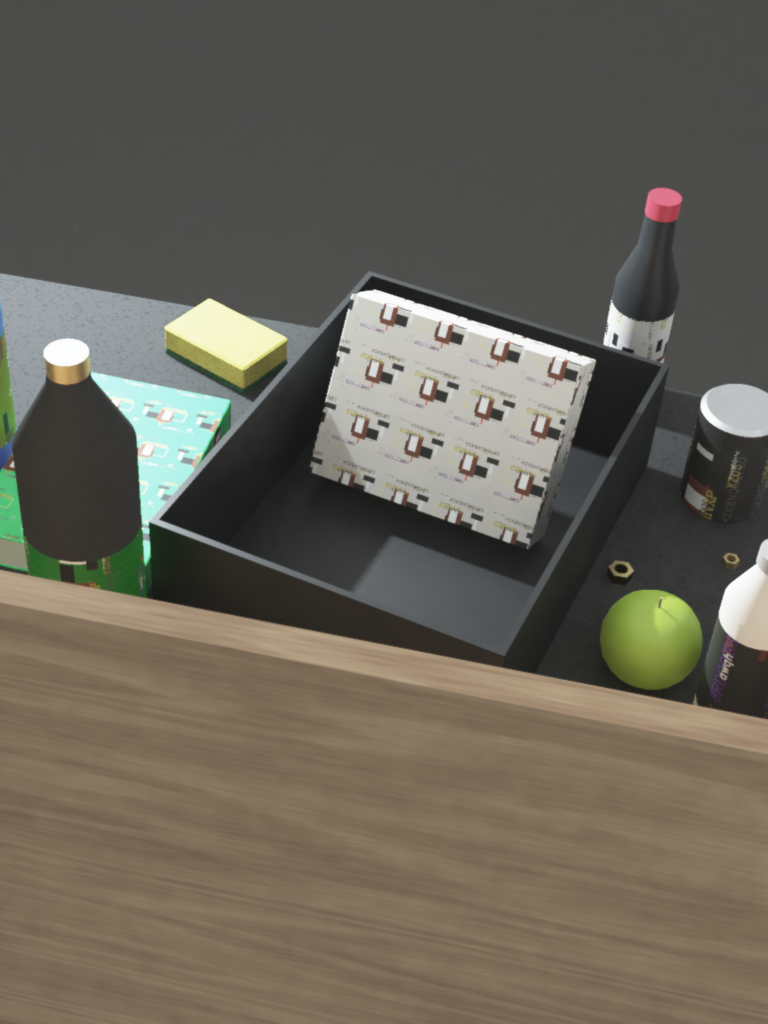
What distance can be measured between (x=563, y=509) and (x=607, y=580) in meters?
0.093

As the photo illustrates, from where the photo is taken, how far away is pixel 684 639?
49.53 inches

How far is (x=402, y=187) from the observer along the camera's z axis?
11.495 feet

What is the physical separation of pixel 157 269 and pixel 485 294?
0.664 m

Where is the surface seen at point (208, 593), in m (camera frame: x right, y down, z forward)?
(-0.139, 0.065, 1.263)

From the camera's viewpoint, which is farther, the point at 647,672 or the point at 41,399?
the point at 647,672

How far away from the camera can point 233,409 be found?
60.62 inches

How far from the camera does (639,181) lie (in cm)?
358.2

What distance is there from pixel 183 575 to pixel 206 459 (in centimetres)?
10.1

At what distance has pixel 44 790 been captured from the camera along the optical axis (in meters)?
0.824

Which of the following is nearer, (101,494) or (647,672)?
(101,494)

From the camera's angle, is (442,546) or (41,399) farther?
(442,546)

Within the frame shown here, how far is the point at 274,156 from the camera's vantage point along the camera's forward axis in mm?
3570

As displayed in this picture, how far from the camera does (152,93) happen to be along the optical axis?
375.1 centimetres

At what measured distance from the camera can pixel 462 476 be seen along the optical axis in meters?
1.380

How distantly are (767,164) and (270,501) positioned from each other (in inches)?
100.99

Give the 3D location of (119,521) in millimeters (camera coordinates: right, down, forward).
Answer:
(-191, 7, 1147)
